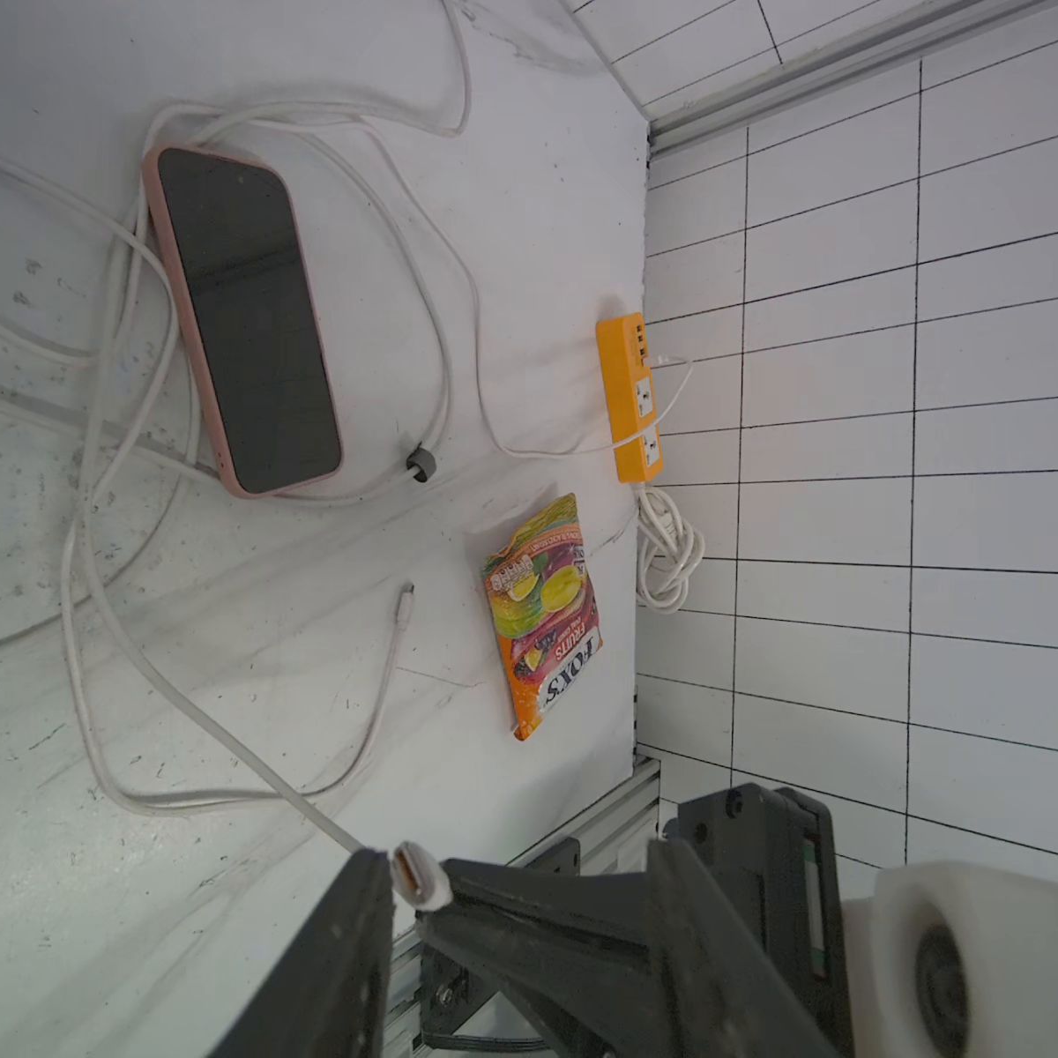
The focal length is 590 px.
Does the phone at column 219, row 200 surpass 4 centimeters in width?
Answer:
yes
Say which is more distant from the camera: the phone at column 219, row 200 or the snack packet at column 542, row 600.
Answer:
snack packet
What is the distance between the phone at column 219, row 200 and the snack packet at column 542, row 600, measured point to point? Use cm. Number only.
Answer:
32.9
